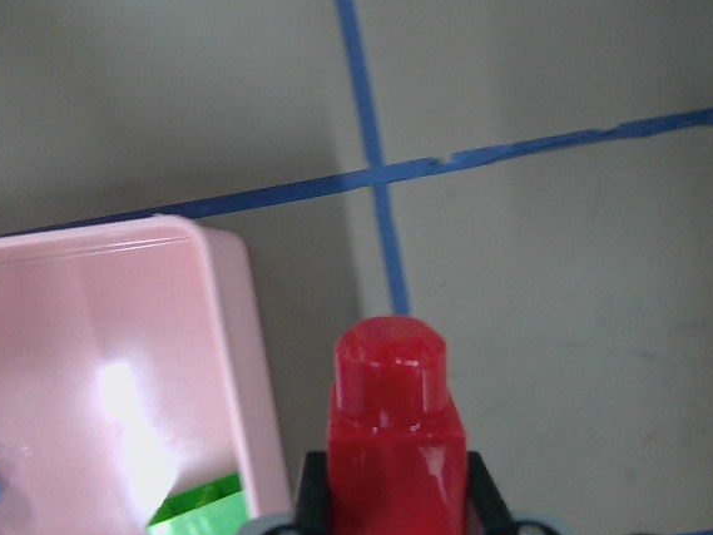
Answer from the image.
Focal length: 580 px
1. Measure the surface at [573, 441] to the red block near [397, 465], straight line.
About 9.4 in.
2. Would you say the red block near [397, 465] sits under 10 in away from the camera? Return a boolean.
True
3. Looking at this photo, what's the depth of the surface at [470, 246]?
About 12.6 in.
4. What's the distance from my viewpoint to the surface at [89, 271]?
About 13.0 in.
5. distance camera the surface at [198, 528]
About 12.4 in.
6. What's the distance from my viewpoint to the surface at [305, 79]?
About 12.4 in.
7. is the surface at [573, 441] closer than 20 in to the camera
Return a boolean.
True
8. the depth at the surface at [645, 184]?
About 12.3 in.
